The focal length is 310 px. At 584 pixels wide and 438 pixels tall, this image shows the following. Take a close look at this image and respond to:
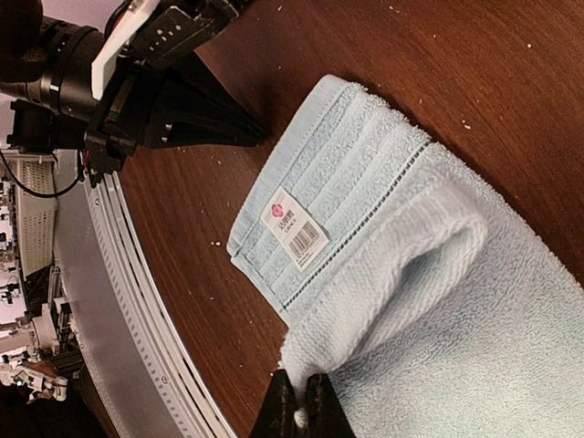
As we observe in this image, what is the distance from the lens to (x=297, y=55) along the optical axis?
0.19m

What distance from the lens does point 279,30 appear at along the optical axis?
0.20m

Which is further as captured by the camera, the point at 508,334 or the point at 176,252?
the point at 176,252

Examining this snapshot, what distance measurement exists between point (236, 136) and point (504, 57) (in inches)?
6.53

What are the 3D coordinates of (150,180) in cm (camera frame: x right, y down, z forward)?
(-16.0, -4.0, 31.0)

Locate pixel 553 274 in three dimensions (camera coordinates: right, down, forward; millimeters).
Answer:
(122, 27, 110)

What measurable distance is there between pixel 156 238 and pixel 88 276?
298 millimetres

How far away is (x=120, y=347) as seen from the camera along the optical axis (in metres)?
0.41

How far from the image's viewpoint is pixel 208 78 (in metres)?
0.17

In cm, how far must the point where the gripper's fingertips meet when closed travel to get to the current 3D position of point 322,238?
10.2

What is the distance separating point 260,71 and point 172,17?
0.13m

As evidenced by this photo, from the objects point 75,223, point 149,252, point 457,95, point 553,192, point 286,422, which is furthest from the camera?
point 75,223

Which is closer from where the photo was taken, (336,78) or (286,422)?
(286,422)

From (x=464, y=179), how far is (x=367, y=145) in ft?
0.18

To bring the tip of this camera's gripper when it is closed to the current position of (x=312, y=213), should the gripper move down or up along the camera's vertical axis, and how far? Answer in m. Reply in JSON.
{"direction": "up", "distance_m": 0.056}

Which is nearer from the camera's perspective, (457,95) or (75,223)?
(457,95)

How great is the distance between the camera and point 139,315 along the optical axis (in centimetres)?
34.5

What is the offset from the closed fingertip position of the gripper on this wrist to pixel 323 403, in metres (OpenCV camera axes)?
(0.005, -0.006, -0.022)

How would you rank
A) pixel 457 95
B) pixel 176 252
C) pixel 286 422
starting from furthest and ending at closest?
1. pixel 176 252
2. pixel 457 95
3. pixel 286 422

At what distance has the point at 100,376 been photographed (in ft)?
1.76

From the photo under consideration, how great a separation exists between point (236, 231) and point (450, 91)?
0.548 ft

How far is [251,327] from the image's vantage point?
0.23 metres

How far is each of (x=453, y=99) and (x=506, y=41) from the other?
0.152 ft

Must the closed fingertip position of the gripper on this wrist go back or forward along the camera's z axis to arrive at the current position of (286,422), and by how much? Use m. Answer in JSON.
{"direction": "back", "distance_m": 0.028}

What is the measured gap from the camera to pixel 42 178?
23.42 inches

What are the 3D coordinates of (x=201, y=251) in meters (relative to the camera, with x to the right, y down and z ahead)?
(-0.084, 0.030, 0.262)

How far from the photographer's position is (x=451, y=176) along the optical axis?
0.446 feet
